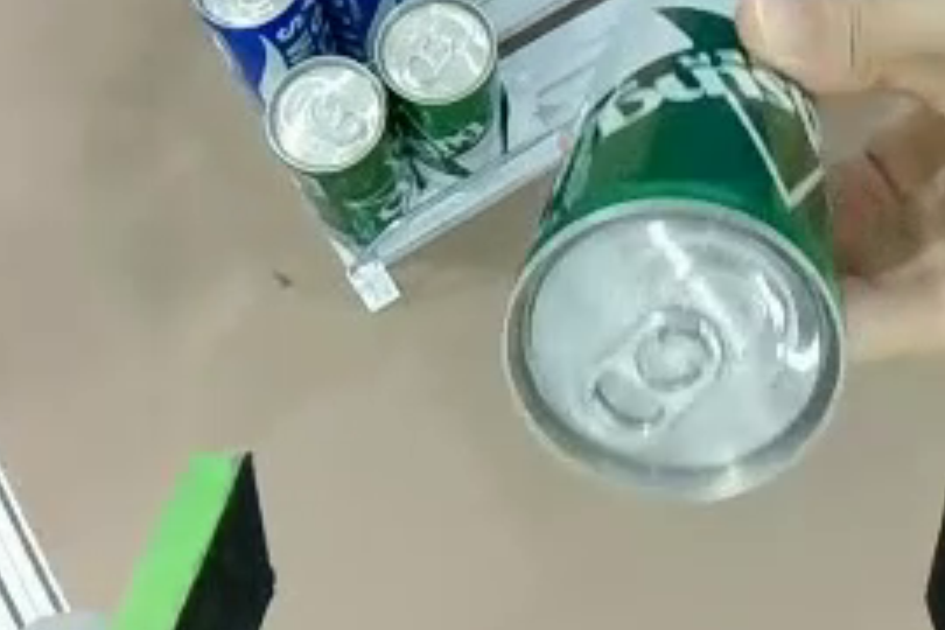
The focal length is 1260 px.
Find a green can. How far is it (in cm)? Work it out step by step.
Pixel: (327, 127)
Opposite edges: (298, 179), (386, 116)
Size in pixels = sqrt((386 - 298)^2 + (179 - 116)^2) = 108 px
Real size ≈ 4.5 cm
Distance from the camera = focal length * real size / size in pixels = 1260 * 4.5 / 108 = 52.5 cm
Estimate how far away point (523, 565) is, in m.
0.60
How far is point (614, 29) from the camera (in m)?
0.68
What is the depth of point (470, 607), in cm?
59.0
